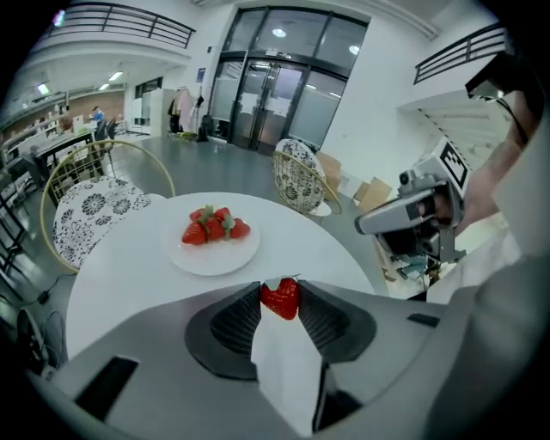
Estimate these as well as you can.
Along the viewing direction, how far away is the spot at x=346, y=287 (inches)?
8 in
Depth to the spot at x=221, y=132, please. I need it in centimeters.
327 cm
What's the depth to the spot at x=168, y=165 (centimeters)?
182 cm
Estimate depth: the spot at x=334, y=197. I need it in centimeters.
56 cm
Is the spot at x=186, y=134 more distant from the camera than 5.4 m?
Nope
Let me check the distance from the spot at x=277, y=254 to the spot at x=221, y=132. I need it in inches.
171 in
